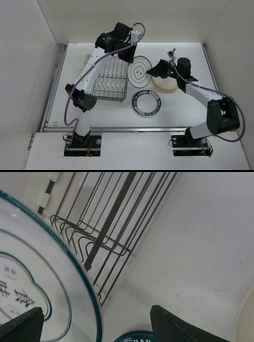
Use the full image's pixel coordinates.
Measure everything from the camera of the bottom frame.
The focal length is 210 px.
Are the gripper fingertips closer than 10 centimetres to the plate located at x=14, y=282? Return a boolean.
true

